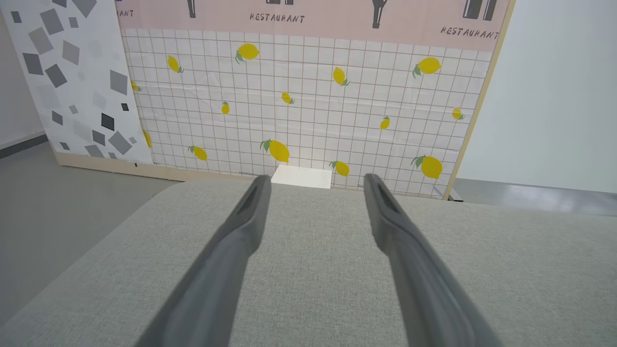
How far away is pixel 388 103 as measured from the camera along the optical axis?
30.99 inches

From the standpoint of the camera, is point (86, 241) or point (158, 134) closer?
point (86, 241)

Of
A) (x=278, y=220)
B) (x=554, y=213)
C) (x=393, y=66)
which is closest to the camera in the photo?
(x=278, y=220)

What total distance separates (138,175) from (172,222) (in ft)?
3.109

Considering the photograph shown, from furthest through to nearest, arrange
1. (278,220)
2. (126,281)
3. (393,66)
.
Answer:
1. (393,66)
2. (278,220)
3. (126,281)

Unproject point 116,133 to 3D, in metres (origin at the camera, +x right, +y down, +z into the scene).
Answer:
(-0.802, -0.132, 0.972)

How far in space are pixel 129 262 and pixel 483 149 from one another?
47.09 inches

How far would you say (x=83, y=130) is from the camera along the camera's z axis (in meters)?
0.986

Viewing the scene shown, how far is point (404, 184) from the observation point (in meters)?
0.910

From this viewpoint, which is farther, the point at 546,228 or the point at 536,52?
the point at 536,52

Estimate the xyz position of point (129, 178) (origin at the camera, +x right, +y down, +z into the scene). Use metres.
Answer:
(-0.809, 0.061, 1.057)

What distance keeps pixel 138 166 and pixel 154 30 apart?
584 mm

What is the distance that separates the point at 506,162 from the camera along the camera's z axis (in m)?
0.994

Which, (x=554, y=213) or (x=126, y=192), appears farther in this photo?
(x=126, y=192)

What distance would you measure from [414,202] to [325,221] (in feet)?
0.553

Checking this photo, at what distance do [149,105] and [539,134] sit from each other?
5.081ft

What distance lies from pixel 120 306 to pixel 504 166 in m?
1.299

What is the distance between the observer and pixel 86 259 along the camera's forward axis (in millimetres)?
278

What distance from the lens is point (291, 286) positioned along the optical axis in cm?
24.1

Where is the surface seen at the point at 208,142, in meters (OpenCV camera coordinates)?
(-0.395, -0.089, 0.940)

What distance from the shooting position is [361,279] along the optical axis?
0.824ft

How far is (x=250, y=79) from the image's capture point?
0.810 m

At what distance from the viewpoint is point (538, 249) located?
30.0 cm
